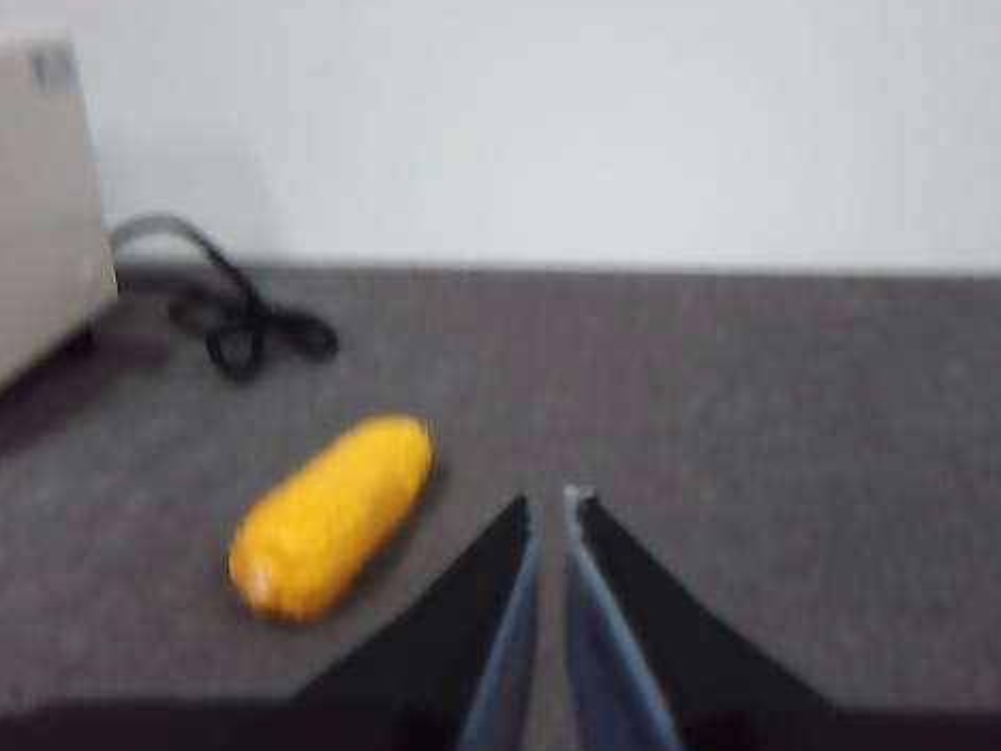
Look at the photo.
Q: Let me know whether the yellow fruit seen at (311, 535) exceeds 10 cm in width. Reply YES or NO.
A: NO.
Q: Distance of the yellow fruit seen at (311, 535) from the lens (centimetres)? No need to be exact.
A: Roughly 37 cm.
